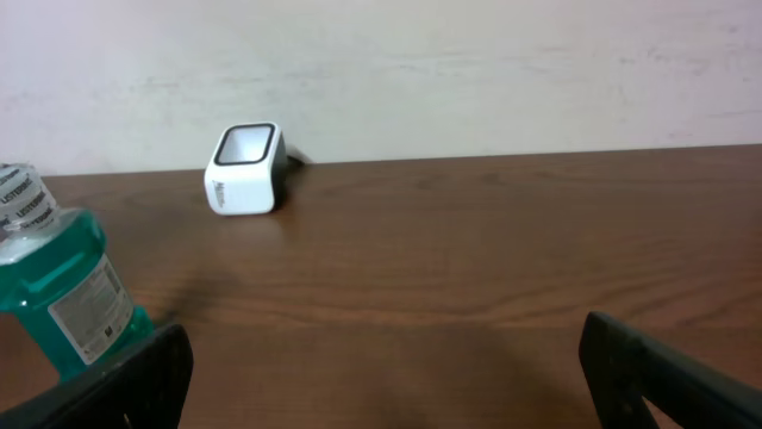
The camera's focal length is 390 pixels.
Looking at this photo, which direction (right or left) should the gripper shift to avoid the bottle? Format: JSON

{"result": "right"}

Would the fingers be to the left of the white label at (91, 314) in this picture? Format: JSON

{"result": false}

If the camera-carrying gripper advances 20 cm, do the fingertips travel past the point even with the white label? Format: JSON

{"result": true}

